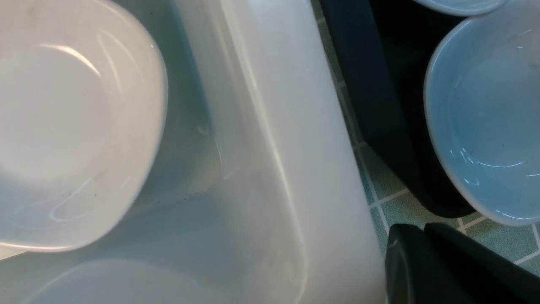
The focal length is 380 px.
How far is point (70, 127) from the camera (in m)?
0.203
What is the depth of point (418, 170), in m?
0.215
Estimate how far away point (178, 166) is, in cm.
23.0
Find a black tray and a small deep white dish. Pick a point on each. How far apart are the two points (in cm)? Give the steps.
Black tray: pixel (387, 32), depth ≈ 23.6 cm
Small deep white dish: pixel (482, 77), depth ≈ 24.2 cm
Offset across the image ≈ 6.8 cm
Depth offset = 24.2 - 23.6 = 0.6 cm
Total distance = √(offset across the image² + depth offset²) = √(6.8² + 0.6²) = 6.8 cm
